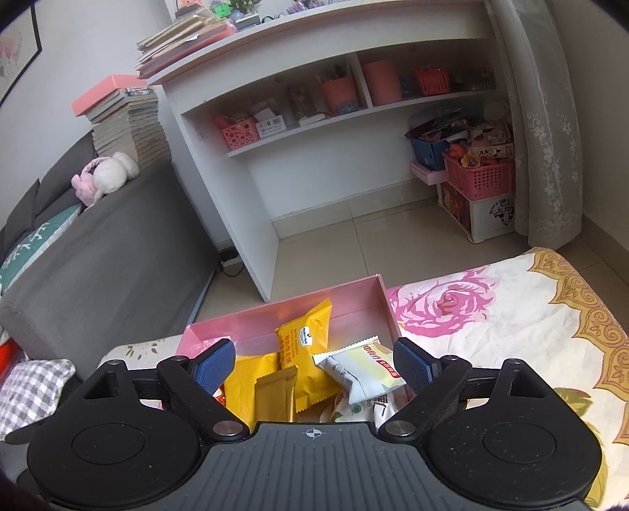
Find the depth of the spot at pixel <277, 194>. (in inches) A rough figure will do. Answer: About 45 in.
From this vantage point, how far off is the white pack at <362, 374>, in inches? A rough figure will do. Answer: About 8 in.
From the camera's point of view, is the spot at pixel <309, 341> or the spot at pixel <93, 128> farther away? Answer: The spot at pixel <93, 128>.
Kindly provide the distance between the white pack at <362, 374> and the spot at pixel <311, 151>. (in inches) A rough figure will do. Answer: About 40 in.
